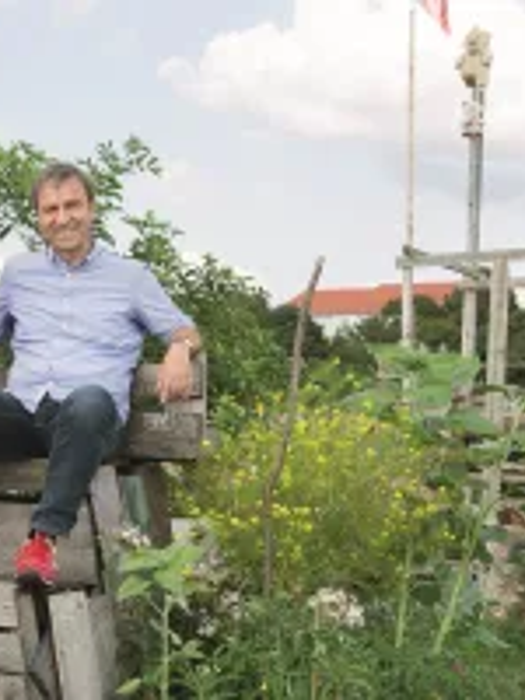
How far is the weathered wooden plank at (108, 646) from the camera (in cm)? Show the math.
Opposite edges: (101, 592), (116, 699)
Real span ~ 26.7 cm
Apparent span = sqrt((116 - 101)**2 + (699 - 592)**2) = 108 px
Focal length ~ 1560 px
Distance from the camera = focal length * real span / apparent span = 1560 * 26.7 / 108 = 385.7 cm
